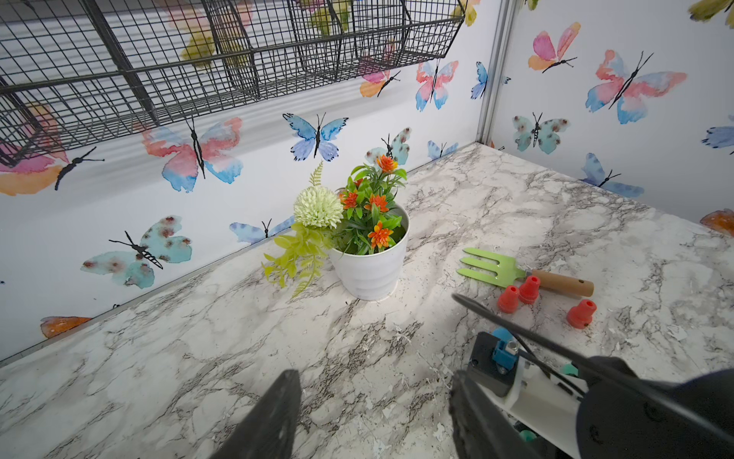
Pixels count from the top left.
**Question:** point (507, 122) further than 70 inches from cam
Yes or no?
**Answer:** no

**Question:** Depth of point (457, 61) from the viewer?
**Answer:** 25.7 inches

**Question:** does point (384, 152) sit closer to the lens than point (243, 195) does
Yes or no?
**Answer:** no

